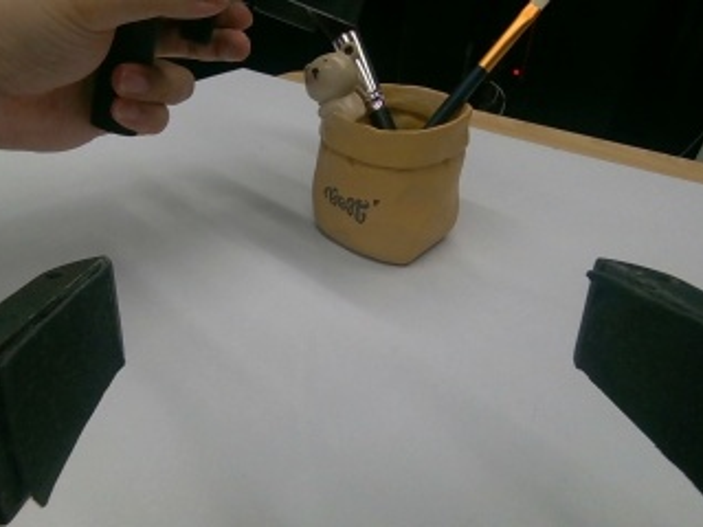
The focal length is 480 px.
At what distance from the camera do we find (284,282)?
0.835ft

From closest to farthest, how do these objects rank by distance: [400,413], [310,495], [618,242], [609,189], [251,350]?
[310,495] < [400,413] < [251,350] < [618,242] < [609,189]

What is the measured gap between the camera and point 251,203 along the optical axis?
1.062ft

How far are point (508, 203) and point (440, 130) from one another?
0.121 meters

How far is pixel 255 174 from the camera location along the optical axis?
0.359 m

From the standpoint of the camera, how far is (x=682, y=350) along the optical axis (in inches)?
3.02

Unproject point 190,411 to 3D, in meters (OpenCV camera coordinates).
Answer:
(-0.065, 0.059, 0.186)

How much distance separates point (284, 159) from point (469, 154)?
0.484 feet

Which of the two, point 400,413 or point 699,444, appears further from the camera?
point 400,413

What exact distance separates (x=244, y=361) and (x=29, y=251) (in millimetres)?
170

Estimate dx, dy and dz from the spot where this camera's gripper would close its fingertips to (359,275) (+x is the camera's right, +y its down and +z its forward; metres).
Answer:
(0.005, 0.000, 0.148)

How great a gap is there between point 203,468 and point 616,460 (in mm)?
147

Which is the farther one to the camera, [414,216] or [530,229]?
[530,229]

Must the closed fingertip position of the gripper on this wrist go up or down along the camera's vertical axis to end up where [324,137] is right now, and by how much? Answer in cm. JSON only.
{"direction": "up", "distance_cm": 7.3}

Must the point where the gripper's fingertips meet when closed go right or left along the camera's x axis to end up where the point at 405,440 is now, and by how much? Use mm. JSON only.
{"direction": "right", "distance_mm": 21}

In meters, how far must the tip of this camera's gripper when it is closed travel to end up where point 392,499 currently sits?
0.089

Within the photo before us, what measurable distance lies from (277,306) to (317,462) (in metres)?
0.088

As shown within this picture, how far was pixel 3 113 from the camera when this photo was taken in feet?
0.670

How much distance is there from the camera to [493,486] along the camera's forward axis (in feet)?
0.546

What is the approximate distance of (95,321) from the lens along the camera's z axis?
8.1 cm

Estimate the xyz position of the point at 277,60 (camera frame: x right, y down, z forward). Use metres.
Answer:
(-0.225, -0.616, 1.427)

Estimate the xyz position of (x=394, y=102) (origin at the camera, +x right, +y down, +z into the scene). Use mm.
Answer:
(24, -93, 278)

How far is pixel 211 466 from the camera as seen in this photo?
168 millimetres

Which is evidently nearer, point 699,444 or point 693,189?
point 699,444

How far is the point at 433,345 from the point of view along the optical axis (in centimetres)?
22.0

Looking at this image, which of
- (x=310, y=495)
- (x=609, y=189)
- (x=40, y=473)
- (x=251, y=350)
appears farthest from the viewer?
(x=609, y=189)

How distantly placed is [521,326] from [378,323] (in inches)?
2.62
